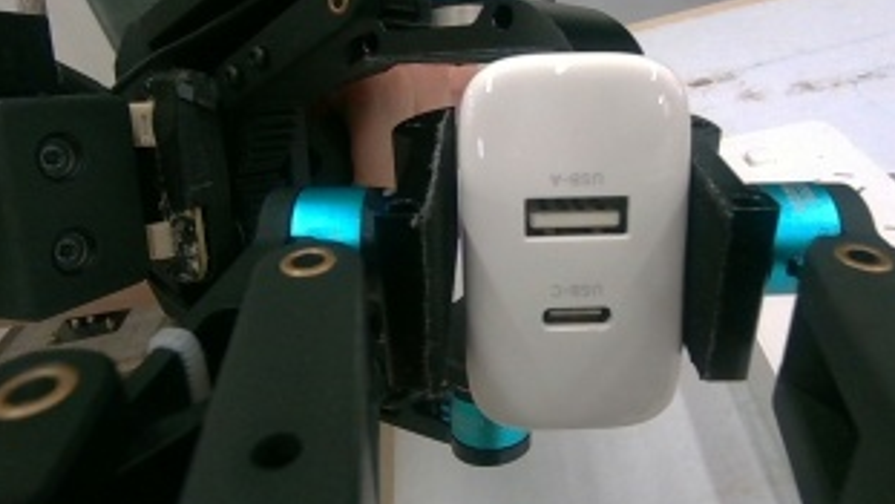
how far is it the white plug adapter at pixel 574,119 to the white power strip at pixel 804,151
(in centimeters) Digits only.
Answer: 24.8
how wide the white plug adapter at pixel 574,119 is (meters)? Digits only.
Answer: 0.033
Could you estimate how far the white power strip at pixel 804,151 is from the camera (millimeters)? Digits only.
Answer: 299
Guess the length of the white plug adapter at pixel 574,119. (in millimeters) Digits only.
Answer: 56
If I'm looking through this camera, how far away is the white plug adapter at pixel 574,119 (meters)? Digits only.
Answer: 0.091
